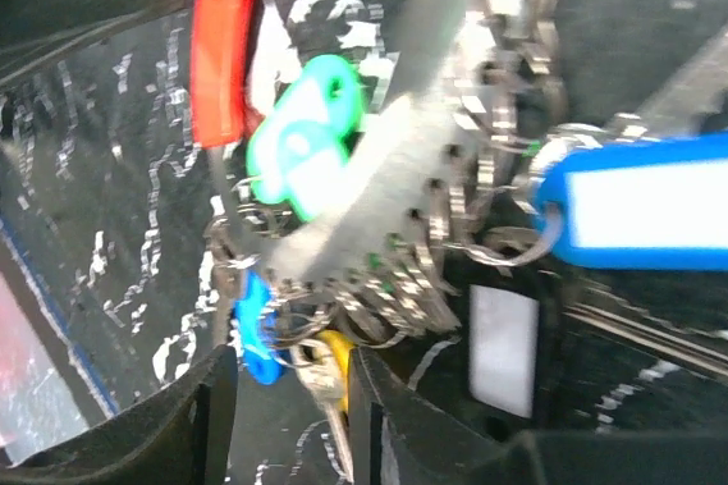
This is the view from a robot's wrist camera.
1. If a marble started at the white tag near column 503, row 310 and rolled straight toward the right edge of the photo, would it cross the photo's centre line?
no
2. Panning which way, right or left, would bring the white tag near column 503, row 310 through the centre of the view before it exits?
right
